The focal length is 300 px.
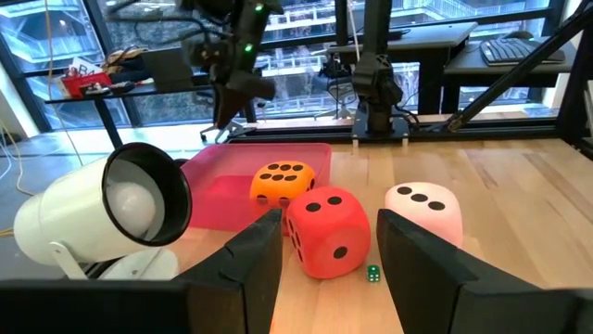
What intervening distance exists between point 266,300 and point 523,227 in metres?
0.450

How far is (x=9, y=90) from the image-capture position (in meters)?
3.252

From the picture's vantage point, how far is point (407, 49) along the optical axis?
1.163 metres

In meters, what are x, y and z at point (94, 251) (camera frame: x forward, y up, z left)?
(0.301, -0.083, 0.208)

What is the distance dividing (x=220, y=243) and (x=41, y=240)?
0.211 metres

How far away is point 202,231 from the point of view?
1.586ft

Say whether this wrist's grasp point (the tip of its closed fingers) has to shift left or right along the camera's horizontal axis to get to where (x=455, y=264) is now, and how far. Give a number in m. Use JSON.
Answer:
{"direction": "right", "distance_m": 0.025}

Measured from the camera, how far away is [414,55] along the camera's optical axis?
1169 millimetres

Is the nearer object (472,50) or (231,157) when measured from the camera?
(231,157)

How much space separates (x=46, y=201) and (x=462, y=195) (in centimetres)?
55.6

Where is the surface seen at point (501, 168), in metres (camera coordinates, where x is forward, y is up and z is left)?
(0.546, 0.003, -0.372)

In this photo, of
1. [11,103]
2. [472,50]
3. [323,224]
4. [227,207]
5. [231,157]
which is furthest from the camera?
[11,103]

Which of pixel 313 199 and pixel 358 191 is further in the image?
pixel 358 191

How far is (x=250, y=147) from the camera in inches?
26.35

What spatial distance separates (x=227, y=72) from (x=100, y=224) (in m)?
0.263

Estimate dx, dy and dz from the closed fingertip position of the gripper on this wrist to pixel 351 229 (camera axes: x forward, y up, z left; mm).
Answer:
(241, -50, -51)

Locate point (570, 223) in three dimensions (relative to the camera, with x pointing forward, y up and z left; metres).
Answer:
(0.399, -0.071, -0.365)

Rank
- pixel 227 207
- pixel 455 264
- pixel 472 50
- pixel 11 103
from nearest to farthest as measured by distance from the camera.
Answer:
pixel 455 264, pixel 227 207, pixel 472 50, pixel 11 103

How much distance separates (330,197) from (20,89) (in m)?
4.421

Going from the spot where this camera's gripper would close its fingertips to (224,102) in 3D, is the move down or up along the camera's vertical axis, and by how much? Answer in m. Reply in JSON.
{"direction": "up", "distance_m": 0.122}

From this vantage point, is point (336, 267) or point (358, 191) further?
point (358, 191)

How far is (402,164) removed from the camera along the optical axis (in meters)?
0.606

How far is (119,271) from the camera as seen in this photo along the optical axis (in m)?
0.406

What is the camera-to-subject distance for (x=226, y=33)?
435 mm

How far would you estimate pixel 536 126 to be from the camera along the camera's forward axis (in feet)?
2.139

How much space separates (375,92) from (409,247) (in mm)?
597

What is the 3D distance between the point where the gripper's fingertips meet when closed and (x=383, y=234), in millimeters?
21
